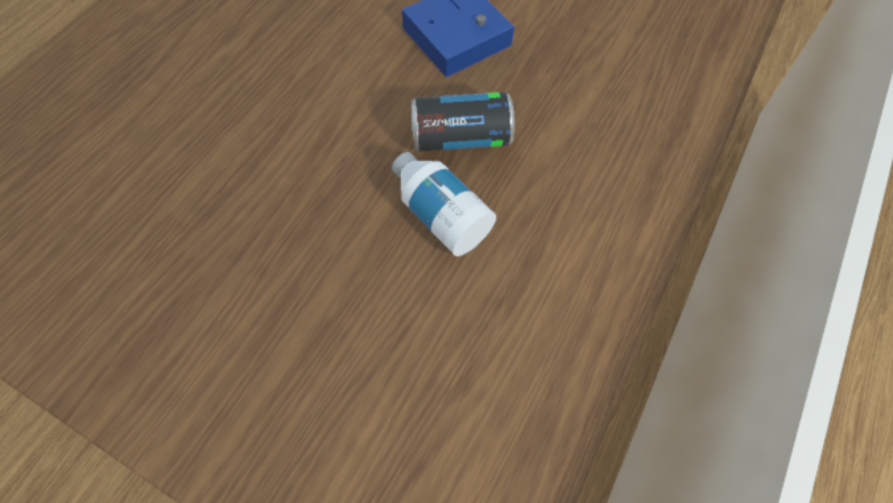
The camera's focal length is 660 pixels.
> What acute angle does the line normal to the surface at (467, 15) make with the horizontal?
90°
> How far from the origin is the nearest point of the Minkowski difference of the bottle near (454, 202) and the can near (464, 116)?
15 mm
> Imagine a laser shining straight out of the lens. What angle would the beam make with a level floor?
63°
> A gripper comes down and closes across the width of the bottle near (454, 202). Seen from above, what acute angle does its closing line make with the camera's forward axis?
49°
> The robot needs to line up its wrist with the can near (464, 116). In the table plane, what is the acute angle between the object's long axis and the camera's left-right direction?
5°
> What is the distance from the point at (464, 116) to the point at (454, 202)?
122 mm
